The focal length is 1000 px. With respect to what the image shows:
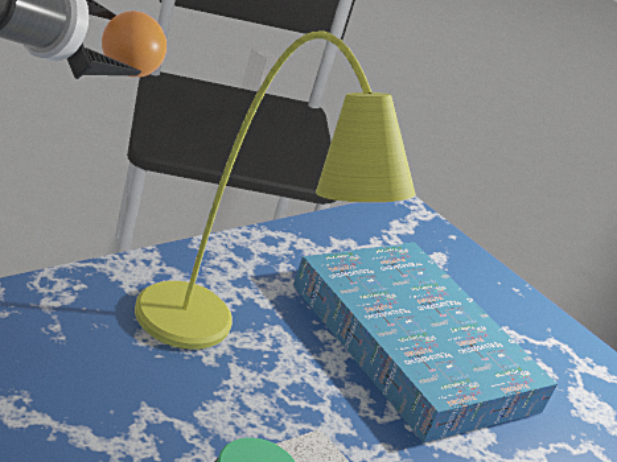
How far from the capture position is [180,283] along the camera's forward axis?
49.47 inches

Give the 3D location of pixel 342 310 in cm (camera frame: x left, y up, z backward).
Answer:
(-4.3, -10.0, -126.5)

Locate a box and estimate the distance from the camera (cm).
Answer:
[423,339], 124.4 cm

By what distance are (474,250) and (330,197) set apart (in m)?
0.708

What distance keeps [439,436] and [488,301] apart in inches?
12.93

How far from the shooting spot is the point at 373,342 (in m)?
1.221

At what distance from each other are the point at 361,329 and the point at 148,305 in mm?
261

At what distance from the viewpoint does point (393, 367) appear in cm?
119.4

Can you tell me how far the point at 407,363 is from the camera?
119.6 centimetres

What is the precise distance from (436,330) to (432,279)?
4.51 inches

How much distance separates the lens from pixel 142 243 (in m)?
2.515

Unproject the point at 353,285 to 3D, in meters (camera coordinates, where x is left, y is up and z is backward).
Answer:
(-0.057, -0.071, -1.301)

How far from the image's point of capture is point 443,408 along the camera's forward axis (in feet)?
3.756

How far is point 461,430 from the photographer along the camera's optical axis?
119.2 cm

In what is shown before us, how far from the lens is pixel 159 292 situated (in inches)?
48.38
